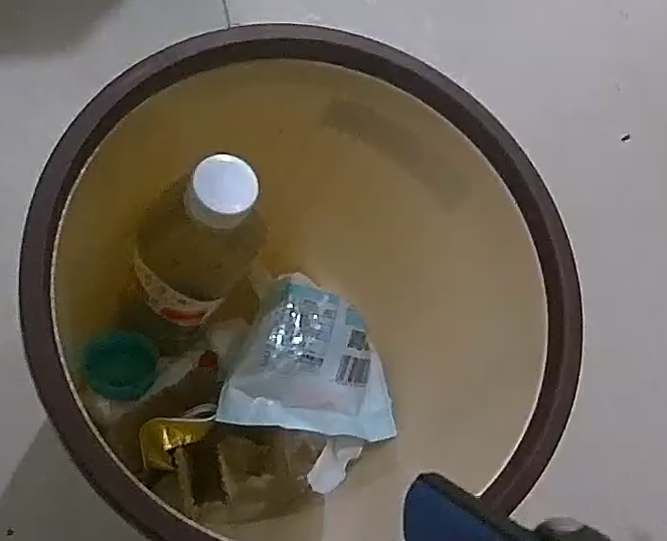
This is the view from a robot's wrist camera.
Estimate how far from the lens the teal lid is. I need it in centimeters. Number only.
47.7
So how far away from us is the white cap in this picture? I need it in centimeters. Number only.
34.6
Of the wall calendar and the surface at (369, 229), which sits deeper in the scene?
Wall calendar not found.
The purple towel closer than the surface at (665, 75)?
Purple towel not found.
